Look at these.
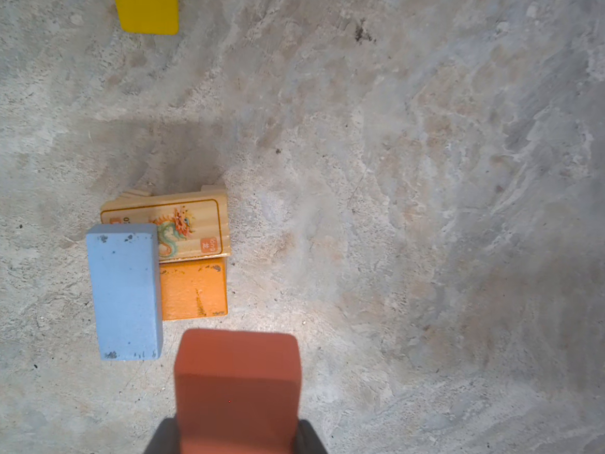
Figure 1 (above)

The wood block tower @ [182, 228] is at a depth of 6.2 in.
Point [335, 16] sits 7.6 in from the camera.
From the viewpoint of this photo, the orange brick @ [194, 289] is 6.6 in away.
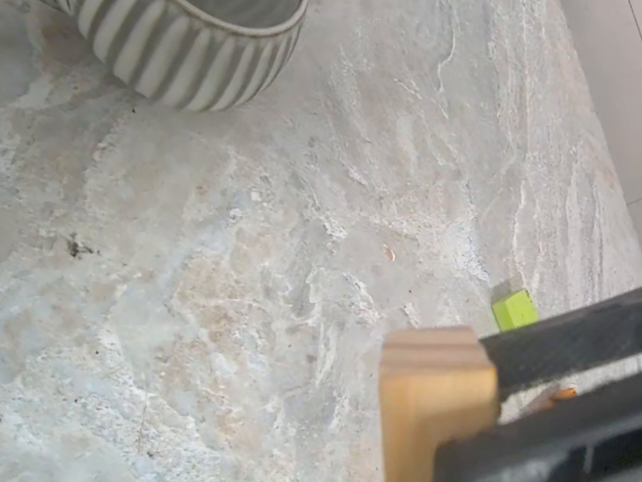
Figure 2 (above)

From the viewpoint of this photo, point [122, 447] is 10.9 in away.
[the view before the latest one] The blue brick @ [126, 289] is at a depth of 5.6 in.
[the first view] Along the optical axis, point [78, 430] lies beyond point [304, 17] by 1.2 in.
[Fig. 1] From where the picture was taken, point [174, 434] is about 3.1 in away.
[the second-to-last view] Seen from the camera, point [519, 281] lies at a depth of 10.4 in.
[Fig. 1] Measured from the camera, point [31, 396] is 8.0 in away.
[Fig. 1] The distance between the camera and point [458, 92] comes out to 8.7 in.
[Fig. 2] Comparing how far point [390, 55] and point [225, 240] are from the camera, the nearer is point [225, 240].
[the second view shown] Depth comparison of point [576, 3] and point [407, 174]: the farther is point [576, 3].
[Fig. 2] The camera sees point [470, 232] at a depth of 17.0 in.
